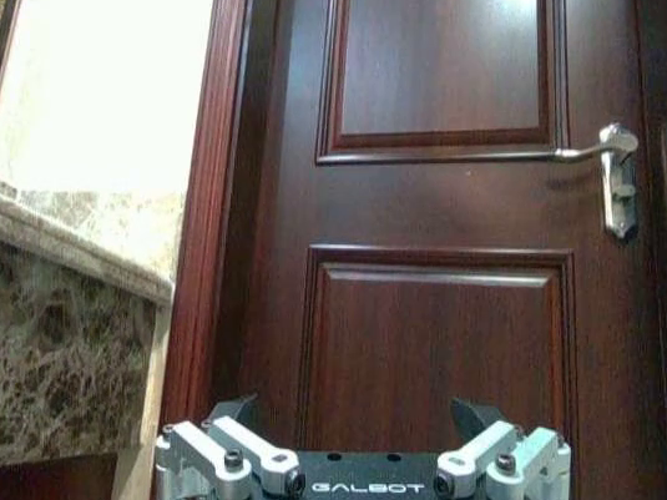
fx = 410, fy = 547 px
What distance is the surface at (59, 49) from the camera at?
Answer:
85.7 centimetres
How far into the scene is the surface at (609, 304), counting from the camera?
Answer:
62.0 centimetres
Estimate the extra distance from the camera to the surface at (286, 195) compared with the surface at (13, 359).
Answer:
34.9 centimetres
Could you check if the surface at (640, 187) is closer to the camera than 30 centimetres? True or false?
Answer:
False
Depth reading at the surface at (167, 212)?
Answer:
70.3 centimetres
